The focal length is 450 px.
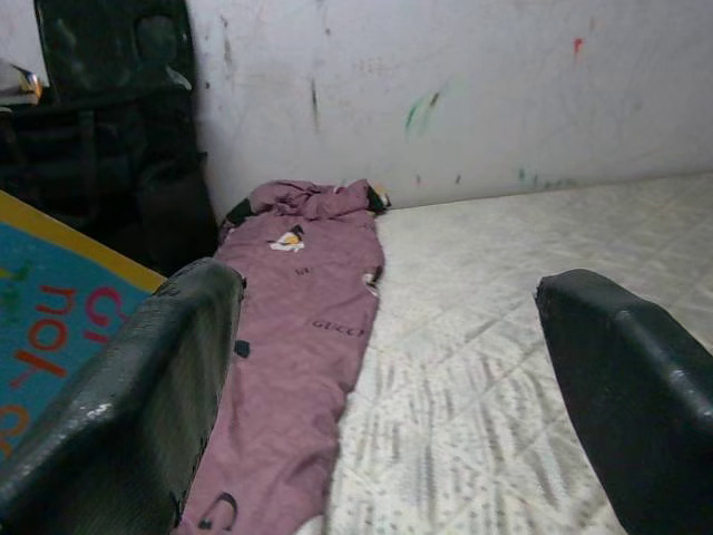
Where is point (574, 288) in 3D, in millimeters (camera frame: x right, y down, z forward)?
(44, 5, 91)

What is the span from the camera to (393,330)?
0.802 meters

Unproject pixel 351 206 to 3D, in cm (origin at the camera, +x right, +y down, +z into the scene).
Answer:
(-1.6, -15.5, 128.4)

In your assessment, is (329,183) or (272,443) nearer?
(272,443)

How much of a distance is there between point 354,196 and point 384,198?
0.445ft

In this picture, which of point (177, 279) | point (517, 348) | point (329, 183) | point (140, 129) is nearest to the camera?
point (177, 279)

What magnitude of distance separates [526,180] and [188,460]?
4.629ft

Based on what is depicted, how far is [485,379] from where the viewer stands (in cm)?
64.5

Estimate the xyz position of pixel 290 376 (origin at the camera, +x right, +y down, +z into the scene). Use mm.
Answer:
(-102, 175, 690)

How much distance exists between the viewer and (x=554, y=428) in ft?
1.793

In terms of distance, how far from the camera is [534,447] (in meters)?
0.528

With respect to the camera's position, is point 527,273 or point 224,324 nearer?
point 224,324

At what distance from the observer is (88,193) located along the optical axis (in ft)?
3.380

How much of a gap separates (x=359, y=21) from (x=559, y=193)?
0.739 meters

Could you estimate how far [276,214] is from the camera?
4.390 ft

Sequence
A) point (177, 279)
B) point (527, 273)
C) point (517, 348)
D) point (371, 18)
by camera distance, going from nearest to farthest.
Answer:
point (177, 279) < point (517, 348) < point (527, 273) < point (371, 18)

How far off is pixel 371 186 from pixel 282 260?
46.0 centimetres

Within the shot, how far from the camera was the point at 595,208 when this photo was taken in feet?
3.788

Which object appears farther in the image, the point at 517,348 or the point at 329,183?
the point at 329,183

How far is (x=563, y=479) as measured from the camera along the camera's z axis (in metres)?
0.484

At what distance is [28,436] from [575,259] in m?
1.000

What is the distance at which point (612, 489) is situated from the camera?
0.077 metres

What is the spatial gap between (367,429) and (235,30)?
114.4cm
